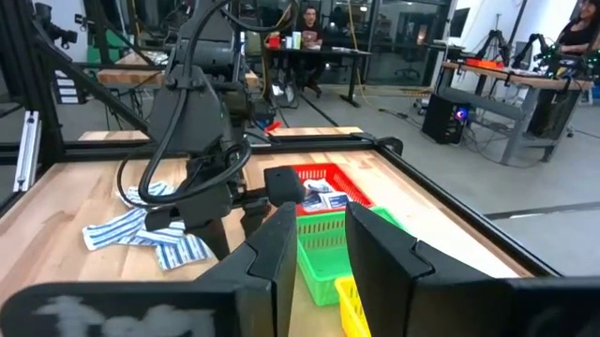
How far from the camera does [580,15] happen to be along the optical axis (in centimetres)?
285.8

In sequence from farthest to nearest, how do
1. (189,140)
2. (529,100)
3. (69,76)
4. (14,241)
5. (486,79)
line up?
(486,79)
(529,100)
(69,76)
(14,241)
(189,140)

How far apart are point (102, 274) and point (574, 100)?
3.910 m

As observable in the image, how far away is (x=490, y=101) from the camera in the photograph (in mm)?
3155

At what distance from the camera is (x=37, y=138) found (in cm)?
54.4

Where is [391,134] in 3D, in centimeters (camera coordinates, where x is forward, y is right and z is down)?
(361.2, 109.3, -37.0)

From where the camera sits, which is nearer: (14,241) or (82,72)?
(14,241)

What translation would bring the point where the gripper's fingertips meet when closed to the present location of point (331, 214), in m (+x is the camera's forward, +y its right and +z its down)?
(0.310, 0.034, 0.049)

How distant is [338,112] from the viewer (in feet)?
13.683

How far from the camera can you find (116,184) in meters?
0.548

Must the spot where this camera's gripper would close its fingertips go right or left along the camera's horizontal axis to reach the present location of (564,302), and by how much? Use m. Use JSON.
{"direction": "right", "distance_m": 0.021}

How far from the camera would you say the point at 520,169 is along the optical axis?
296.2cm

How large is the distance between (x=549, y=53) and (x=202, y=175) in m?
3.835

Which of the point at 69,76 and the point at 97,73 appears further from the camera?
the point at 97,73

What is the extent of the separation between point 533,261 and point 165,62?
1.704 metres

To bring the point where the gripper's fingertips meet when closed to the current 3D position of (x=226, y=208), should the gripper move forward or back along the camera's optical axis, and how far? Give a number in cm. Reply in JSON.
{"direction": "forward", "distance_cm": 18.1}

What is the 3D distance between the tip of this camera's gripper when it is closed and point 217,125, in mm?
183

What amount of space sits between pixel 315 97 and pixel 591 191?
3380mm

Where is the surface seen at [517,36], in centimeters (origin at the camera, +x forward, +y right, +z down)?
(350.1, 253.1, -149.3)

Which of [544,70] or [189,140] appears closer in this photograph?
[189,140]

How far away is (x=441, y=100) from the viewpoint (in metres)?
3.415

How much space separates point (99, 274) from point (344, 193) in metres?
0.353

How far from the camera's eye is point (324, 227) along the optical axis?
42.2 cm

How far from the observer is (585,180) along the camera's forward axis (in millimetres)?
2855

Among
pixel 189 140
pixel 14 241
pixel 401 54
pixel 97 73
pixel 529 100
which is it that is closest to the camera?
pixel 189 140

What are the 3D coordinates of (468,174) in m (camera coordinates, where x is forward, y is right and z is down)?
(2.785, 1.554, 0.084)

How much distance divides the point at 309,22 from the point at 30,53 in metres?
3.704
